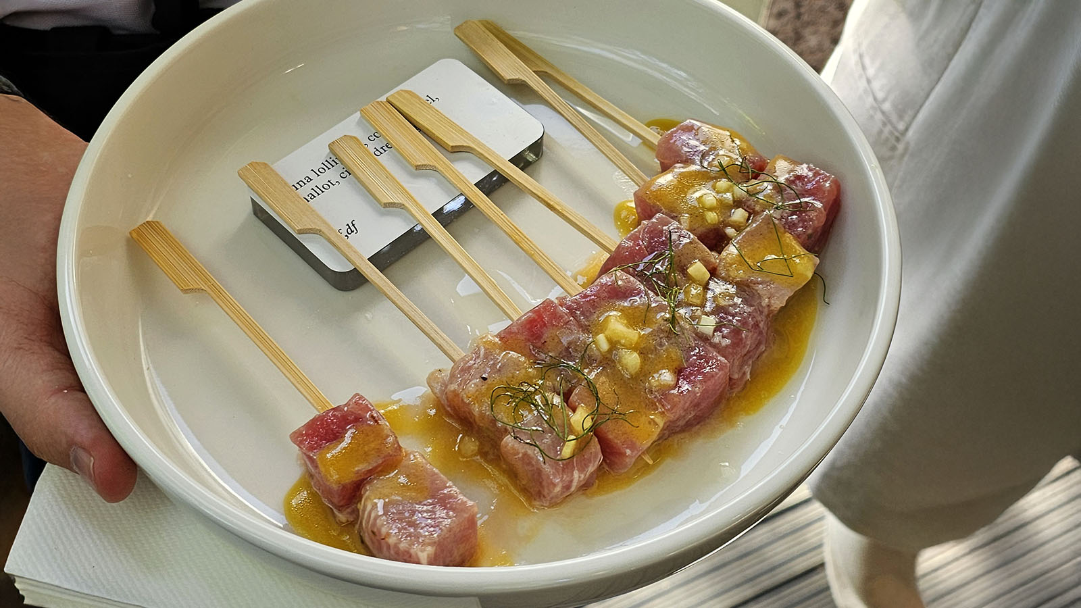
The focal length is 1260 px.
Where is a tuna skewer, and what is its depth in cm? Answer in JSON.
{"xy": [348, 444], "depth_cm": 35.3}
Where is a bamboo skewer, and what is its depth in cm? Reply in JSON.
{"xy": [491, 158], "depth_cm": 42.9}
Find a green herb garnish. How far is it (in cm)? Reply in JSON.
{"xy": [550, 406], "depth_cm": 36.6}
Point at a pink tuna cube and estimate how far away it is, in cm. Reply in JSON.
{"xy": [345, 451], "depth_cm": 35.2}
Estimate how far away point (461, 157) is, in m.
0.44
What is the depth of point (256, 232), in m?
0.42
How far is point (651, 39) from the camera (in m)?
0.46
